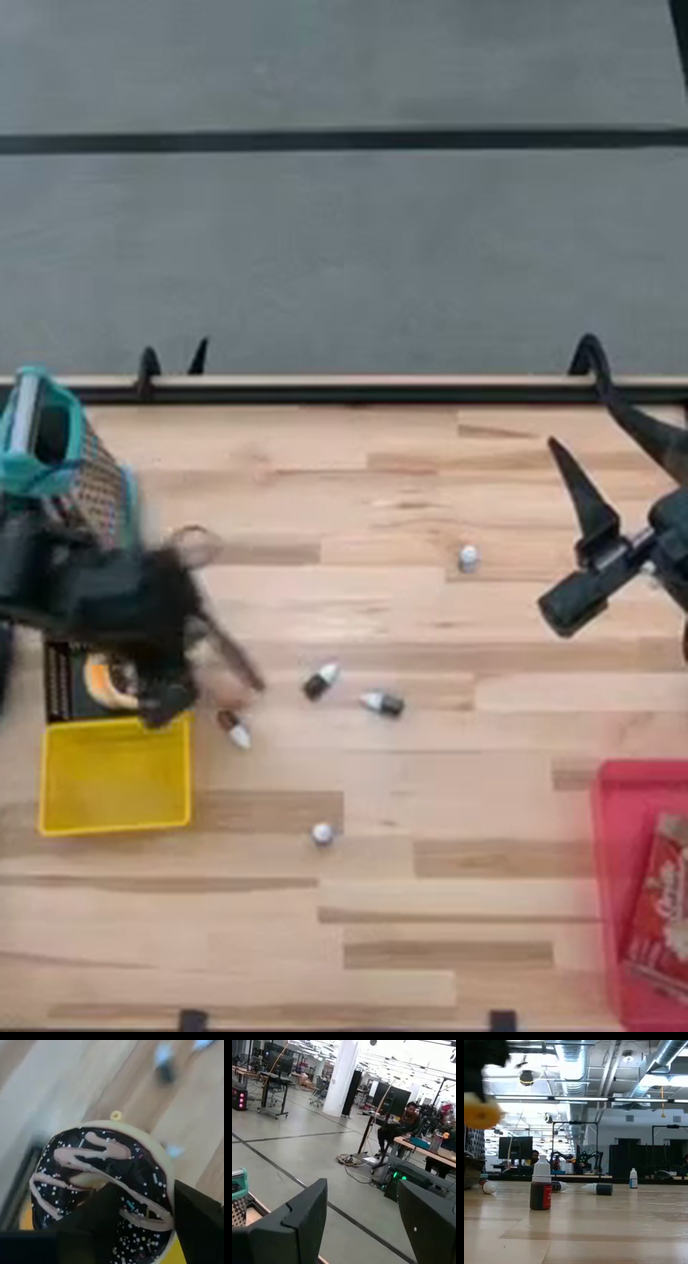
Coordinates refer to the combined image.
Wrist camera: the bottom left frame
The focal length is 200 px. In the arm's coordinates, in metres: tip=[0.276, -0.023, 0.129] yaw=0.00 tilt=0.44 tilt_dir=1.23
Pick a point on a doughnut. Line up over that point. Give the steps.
Doughnut: at (94, 1174)
Spot straight below the gripper: (145, 1188)
Gap right in the image ~ -0.028 m
Gap up in the image ~ 0.008 m
Image right, in the arm's axes = (cos(yaw), sin(yaw)) = (cos(0.00), sin(0.00)) = (1.000, 0.000)
Image up, in the arm's axes = (-sin(yaw), cos(yaw)) = (0.000, 1.000)
Move = gap right * image right + gap up * image up = -0.028 * (1.000, 0.000) + 0.008 * (0.000, 1.000) = (-0.028, 0.008) m
Goal = tip + move = (0.276, -0.023) + (-0.028, 0.008) = (0.248, -0.015) m
Length of the move = sqrt((-0.028)**2 + 0.008**2) = 0.029 m
Lined up already (within 0.02 m)? 0.029 >= 0.02, so no
